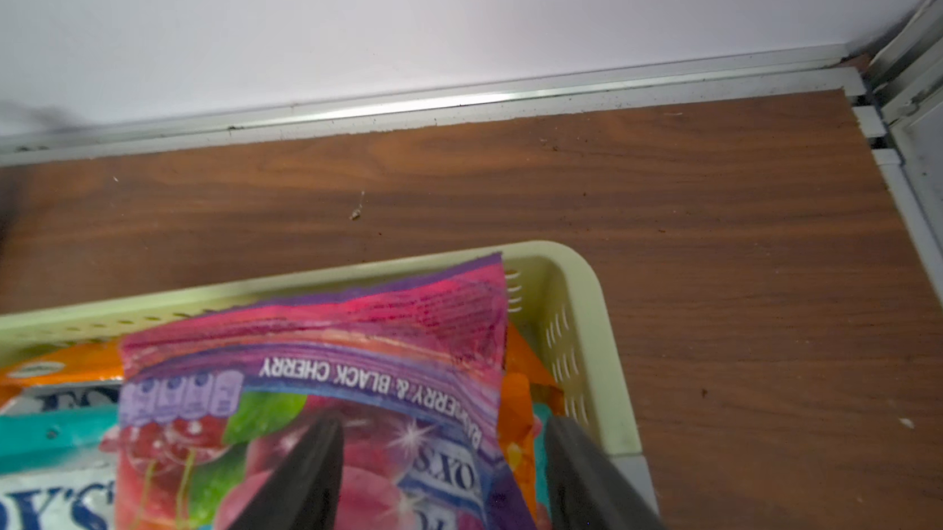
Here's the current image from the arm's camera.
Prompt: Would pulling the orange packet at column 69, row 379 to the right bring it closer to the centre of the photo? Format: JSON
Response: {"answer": "yes"}

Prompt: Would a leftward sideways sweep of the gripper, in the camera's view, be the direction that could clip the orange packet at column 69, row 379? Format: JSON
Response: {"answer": "yes"}

